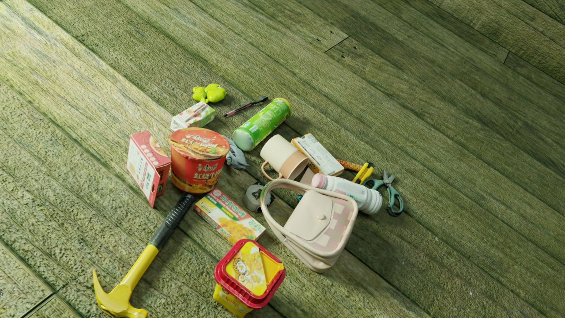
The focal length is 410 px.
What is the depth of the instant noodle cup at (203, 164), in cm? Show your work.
Endpoints: (199, 127), (199, 193)
True size ≈ 15.4 cm
Apparent size = 193 - 127 = 66 px
Depth = focal length * true size / apparent size = 410 * 15.4 / 66 = 95.7 cm
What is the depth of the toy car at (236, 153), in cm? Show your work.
Endpoints: (224, 135), (239, 170)
True size ≈ 9.8 cm
Apparent size = sqrt((239 - 224)^2 + (170 - 135)^2) = 38 px
Depth = focal length * true size / apparent size = 410 * 9.8 / 38 = 105.7 cm
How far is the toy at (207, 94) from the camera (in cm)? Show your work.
Endpoints: (192, 95), (226, 92)
True size ≈ 10.1 cm
Apparent size = sqrt((226 - 192)^2 + (95 - 92)^2) = 34 px
Depth = focal length * true size / apparent size = 410 * 10.1 / 34 = 121.8 cm
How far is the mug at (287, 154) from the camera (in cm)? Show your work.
Endpoints: (262, 147), (298, 175)
True size ≈ 12.1 cm
Apparent size = sqrt((298 - 262)^2 + (175 - 147)^2) = 46 px
Depth = focal length * true size / apparent size = 410 * 12.1 / 46 = 107.8 cm
